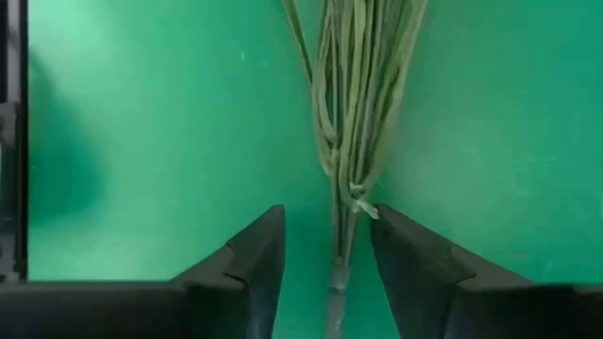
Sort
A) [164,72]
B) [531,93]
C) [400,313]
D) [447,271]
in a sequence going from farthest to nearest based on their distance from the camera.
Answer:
[164,72]
[531,93]
[400,313]
[447,271]

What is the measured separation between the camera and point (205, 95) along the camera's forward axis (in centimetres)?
12.8

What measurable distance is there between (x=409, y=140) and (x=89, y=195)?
0.445ft

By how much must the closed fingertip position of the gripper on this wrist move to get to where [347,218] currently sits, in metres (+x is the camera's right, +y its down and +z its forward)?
(0.007, 0.000, 0.003)

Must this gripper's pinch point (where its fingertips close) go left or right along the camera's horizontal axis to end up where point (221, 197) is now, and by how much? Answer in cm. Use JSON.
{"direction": "left", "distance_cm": 4.2}

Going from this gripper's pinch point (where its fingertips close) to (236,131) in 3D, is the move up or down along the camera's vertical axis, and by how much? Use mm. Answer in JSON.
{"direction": "up", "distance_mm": 33}

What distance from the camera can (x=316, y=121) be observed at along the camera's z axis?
11.6 cm

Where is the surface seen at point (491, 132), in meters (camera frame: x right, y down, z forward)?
(0.068, -0.013, 0.108)

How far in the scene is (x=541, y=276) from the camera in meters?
0.100

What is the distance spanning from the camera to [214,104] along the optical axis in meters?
0.127

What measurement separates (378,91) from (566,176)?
7.0cm

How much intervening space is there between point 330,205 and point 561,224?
3.04 inches

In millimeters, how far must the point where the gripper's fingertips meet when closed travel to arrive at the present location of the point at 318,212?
7

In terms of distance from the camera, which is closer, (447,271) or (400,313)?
(447,271)

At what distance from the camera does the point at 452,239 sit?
4.18 inches

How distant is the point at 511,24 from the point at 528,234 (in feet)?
0.250

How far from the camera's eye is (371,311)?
0.108 metres

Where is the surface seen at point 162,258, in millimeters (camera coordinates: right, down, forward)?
(-56, 37, 123)

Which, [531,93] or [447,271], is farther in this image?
[531,93]

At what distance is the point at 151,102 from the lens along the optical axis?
0.436ft

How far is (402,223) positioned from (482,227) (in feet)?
0.127

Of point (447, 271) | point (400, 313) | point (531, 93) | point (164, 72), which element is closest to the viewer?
point (447, 271)

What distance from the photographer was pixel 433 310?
6.9 centimetres

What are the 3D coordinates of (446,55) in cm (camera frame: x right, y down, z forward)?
(5.5, -4.2, 11.4)

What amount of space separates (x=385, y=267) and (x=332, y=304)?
0.027 metres

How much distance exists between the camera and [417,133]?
4.43 inches
